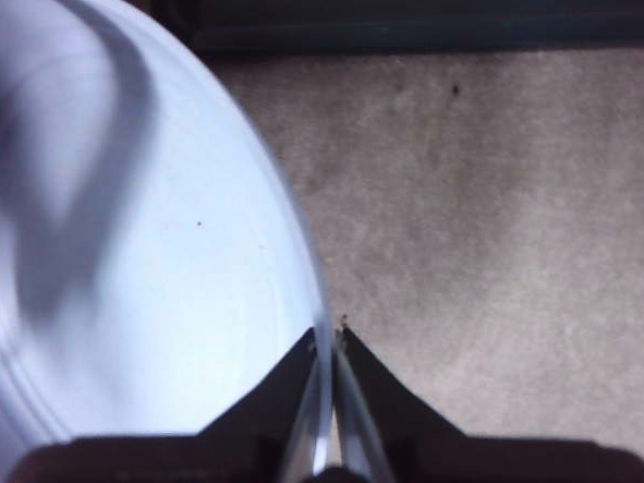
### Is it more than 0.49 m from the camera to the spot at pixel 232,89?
No.

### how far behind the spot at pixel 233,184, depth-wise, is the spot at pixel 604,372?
0.050 m.

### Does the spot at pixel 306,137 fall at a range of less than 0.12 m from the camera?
No.

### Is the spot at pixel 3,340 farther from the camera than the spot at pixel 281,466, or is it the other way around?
The spot at pixel 3,340.

